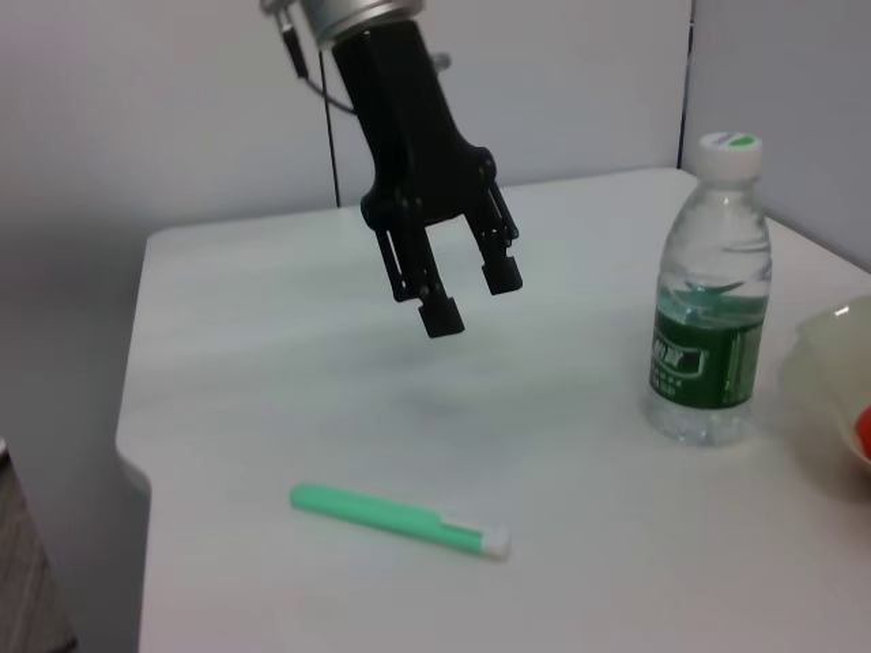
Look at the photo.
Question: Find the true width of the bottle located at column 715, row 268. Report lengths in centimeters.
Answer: Close to 5.8 centimeters.

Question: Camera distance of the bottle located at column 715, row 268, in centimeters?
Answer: Its depth is about 44.0 centimeters.

